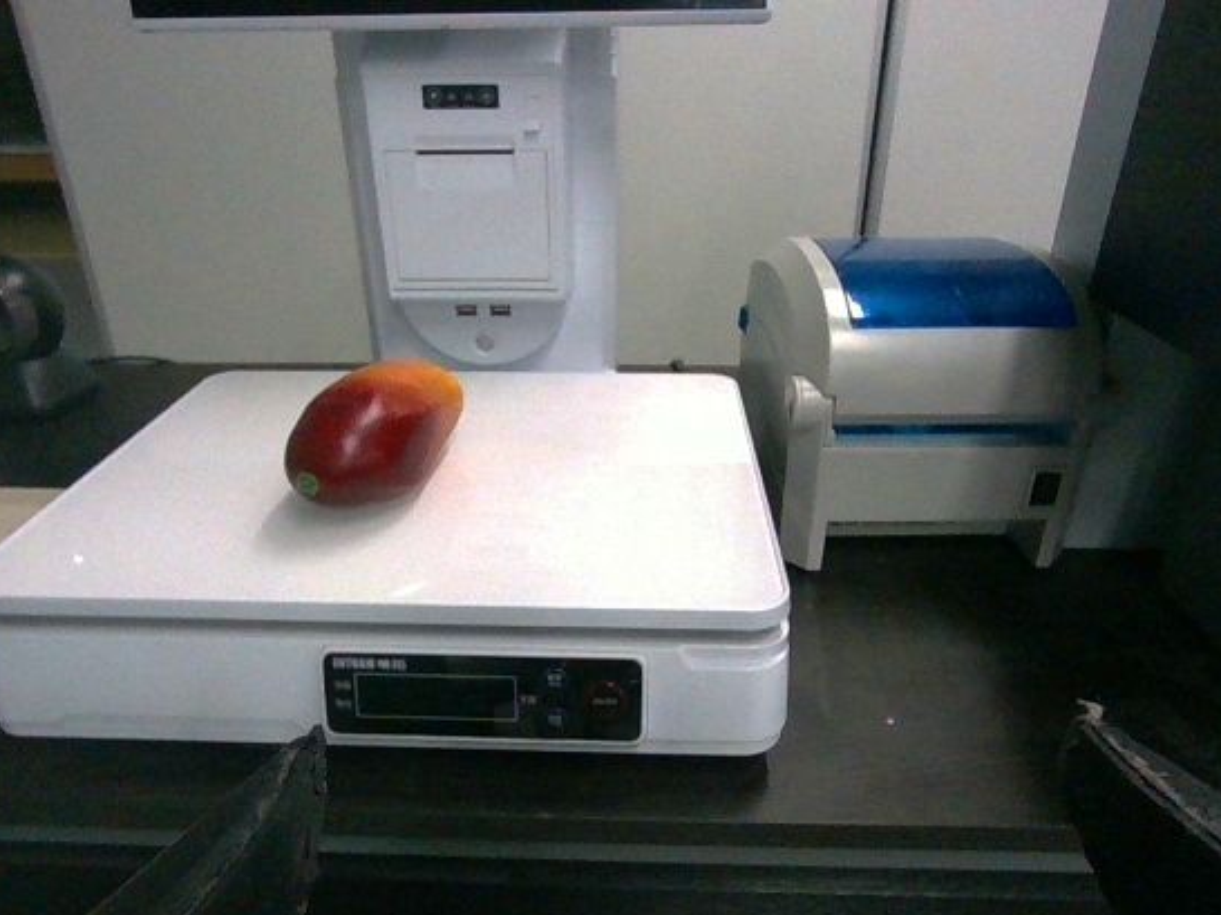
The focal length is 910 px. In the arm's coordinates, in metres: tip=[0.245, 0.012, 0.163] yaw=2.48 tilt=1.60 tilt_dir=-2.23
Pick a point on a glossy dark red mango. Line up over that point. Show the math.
Glossy dark red mango: pixel (372, 432)
Where the gripper would land: below the image
Offset right in the image ≈ -0.117 m
Offset up in the image ≈ 0.306 m
Image right, in the arm's axes = (cos(yaw), sin(yaw)) = (cos(2.48), sin(2.48)) = (-0.789, 0.614)
Image up, in the arm's axes = (-sin(yaw), cos(yaw)) = (-0.614, -0.789)
Move = offset right · image right + offset up · image up = -0.117 · (-0.789, 0.614) + 0.306 · (-0.614, -0.789) = (-0.096, -0.313) m
Goal = tip + move = (0.245, 0.012) + (-0.096, -0.313) = (0.149, -0.301) m
Length of the move = √((-0.096)² + (-0.313)²) = 0.327 m
Already lined up (within 0.02 m)? 0.327 ≥ 0.02, so no
